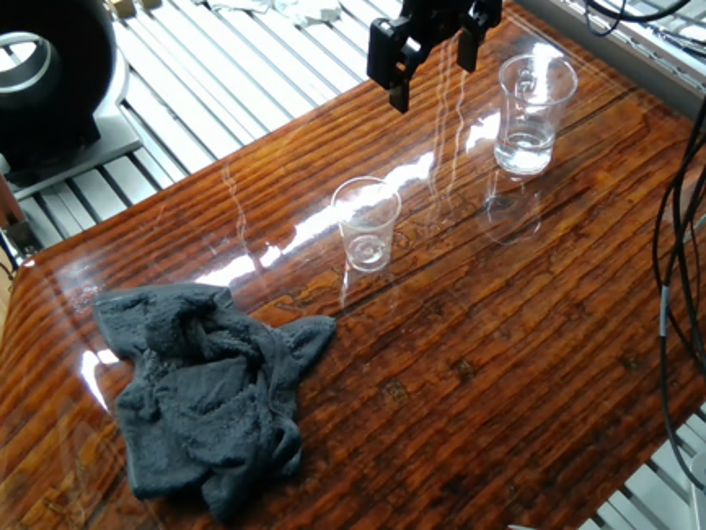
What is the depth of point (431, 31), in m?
0.659
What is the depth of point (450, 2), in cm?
62.6
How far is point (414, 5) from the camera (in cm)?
63.6
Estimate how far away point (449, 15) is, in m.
0.671
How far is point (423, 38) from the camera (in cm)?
66.4
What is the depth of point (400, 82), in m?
0.682
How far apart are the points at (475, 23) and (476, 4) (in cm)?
3.9
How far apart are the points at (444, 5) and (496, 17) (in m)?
0.108
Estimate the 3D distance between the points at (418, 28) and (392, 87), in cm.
6.7
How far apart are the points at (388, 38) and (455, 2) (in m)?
0.063
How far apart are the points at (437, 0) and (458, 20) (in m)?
0.065
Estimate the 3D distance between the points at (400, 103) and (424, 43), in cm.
6.9
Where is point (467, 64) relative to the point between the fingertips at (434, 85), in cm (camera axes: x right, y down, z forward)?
3.3, -2.4, 1.3
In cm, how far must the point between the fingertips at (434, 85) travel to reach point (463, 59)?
4.3
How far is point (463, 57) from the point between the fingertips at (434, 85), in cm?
4.4
